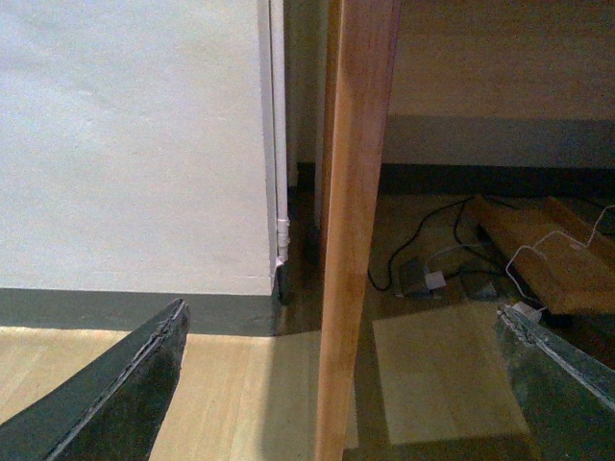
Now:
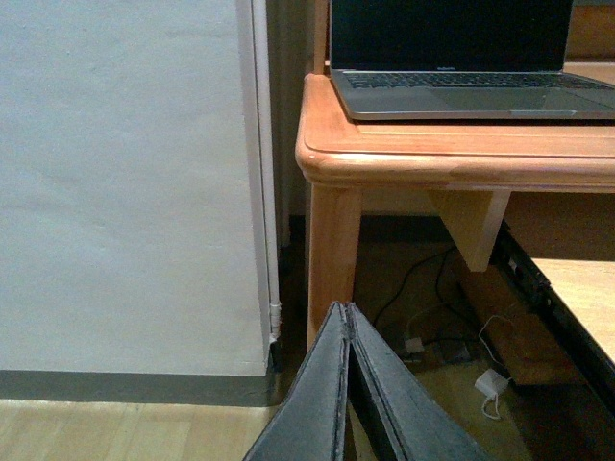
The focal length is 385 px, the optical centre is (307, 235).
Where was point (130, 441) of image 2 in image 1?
hidden
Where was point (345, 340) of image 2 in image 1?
on the gripper
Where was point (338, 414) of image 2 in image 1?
on the gripper
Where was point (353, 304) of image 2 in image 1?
on the gripper
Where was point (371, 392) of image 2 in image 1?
on the gripper
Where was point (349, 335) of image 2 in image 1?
on the gripper
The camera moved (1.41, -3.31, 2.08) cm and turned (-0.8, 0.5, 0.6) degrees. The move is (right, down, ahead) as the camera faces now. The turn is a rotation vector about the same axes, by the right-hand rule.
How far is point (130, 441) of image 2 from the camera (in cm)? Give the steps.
In image 1: hidden, so can't triangulate
Depth by eye: about 84.0 cm
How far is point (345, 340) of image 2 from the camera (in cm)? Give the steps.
In image 1: it moves with the camera, so can't triangulate
Depth by eye: about 8.3 cm
